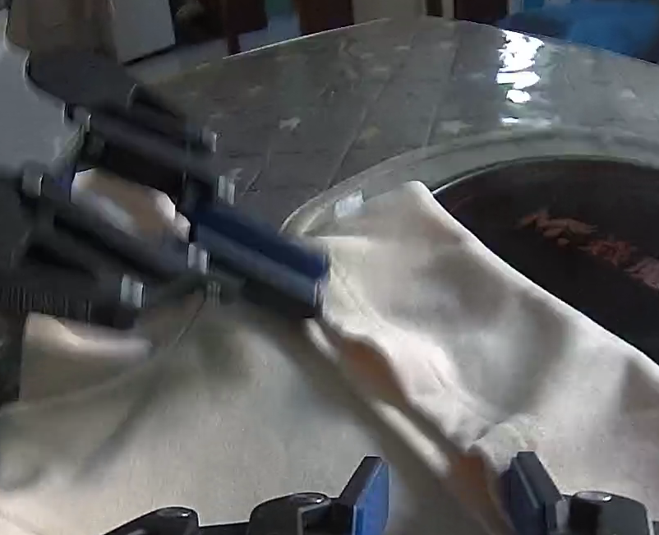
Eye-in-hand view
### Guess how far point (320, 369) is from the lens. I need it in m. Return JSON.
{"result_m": 0.225}

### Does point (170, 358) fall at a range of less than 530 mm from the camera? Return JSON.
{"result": true}

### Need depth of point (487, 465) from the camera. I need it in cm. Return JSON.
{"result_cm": 15.7}

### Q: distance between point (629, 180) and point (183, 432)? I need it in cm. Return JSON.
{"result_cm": 29.0}

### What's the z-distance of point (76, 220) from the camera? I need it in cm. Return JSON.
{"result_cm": 18.8}

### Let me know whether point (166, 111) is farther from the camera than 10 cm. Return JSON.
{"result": true}

